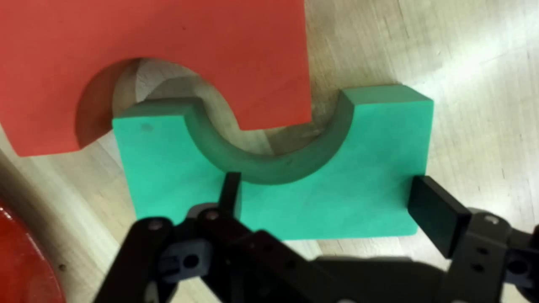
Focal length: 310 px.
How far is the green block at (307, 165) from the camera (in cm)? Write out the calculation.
Real size ≈ 15.1 cm
Edges: (126, 176), (426, 158)
Size in pixels = sqrt((426 - 126)^2 + (176 - 158)^2) = 301 px
Distance from the camera = focal length * real size / size in pixels = 310 * 15.1 / 301 = 15.6 cm
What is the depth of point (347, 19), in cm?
16.0
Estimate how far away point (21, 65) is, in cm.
14.0
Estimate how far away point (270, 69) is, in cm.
13.6
